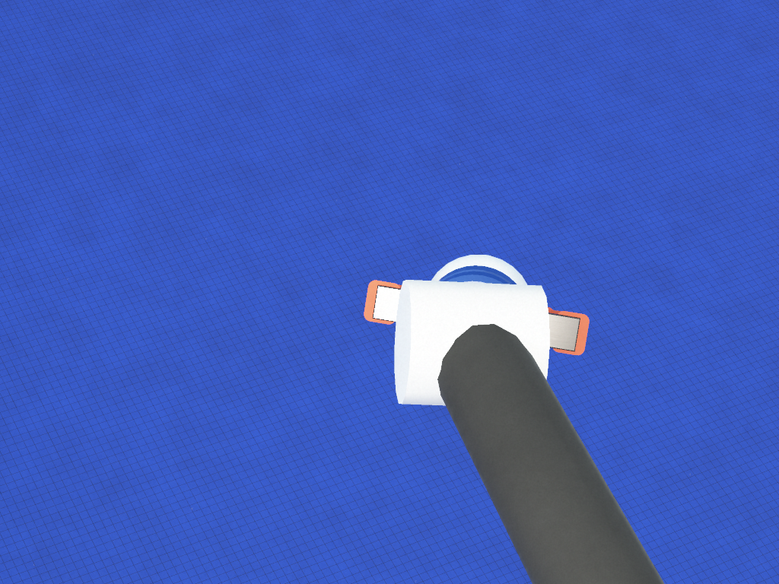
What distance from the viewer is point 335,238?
2559 millimetres

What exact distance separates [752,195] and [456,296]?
1942mm

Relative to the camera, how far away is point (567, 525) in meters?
0.712

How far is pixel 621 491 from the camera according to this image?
233.2 centimetres

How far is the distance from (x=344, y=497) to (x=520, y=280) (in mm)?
1231

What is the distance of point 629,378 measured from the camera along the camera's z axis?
96.70 inches

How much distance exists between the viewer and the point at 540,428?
0.763 metres

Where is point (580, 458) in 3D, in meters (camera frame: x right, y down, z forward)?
(0.075, 0.065, 0.751)

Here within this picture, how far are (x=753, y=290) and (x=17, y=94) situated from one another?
41.52 inches

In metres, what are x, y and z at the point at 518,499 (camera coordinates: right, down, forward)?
(0.050, 0.080, 0.738)

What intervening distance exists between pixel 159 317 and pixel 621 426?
0.602 m

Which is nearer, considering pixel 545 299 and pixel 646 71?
pixel 545 299

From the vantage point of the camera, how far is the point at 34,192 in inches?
100.39

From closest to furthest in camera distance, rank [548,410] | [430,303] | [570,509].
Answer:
[570,509], [548,410], [430,303]

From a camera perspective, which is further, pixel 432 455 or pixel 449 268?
pixel 432 455

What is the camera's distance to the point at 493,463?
76.3 centimetres

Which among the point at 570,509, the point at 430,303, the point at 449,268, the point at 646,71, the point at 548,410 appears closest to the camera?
the point at 570,509

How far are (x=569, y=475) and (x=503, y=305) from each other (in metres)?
0.123

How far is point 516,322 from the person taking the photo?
2.734 ft

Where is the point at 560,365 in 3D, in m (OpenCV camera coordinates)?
(0.220, 0.095, 2.457)

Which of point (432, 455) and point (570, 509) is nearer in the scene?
point (570, 509)

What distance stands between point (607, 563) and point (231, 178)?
1.961 m

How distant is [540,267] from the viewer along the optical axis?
2.569m
